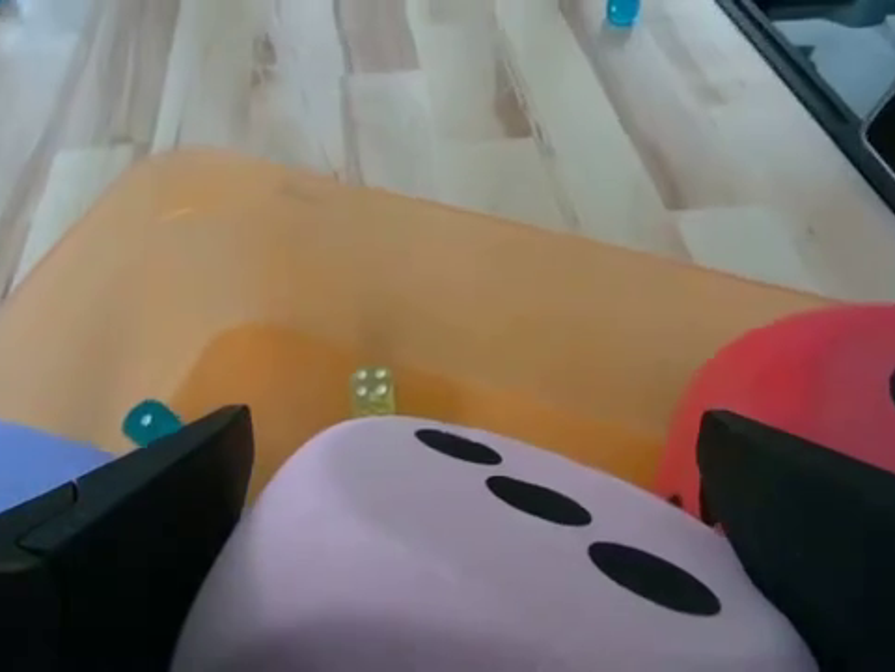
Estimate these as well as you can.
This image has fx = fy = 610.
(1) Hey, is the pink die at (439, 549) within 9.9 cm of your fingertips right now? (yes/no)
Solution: yes
